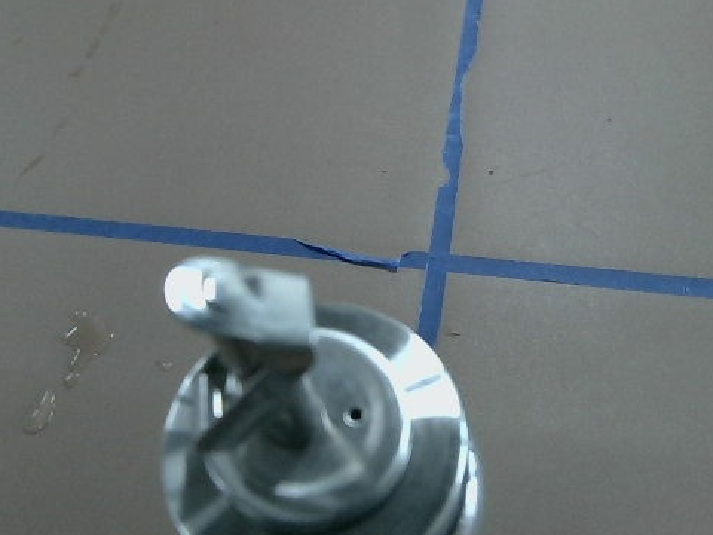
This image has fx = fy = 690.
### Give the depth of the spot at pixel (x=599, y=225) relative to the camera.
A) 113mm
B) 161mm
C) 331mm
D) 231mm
C

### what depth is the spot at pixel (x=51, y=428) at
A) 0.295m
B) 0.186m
A

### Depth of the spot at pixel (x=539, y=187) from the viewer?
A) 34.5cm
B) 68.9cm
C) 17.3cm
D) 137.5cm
A

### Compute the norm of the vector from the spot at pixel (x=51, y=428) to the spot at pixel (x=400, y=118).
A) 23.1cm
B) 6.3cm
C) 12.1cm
A

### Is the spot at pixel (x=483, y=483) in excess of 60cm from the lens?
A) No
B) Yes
A

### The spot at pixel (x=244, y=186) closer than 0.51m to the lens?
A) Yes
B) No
A

